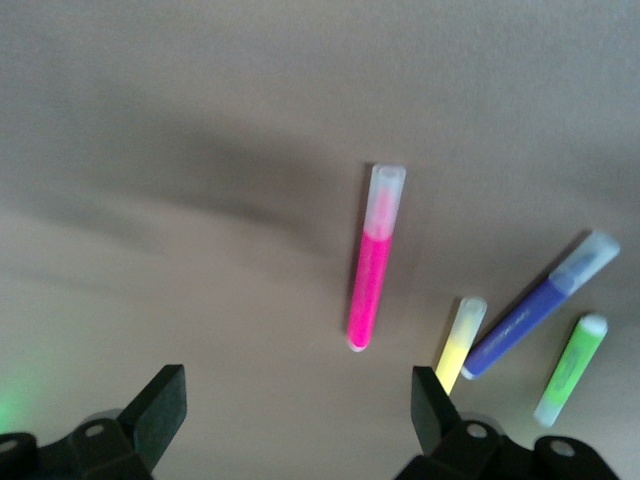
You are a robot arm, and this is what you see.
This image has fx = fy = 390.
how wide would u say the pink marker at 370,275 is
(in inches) 0.6 in
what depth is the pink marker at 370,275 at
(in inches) 8.4 in
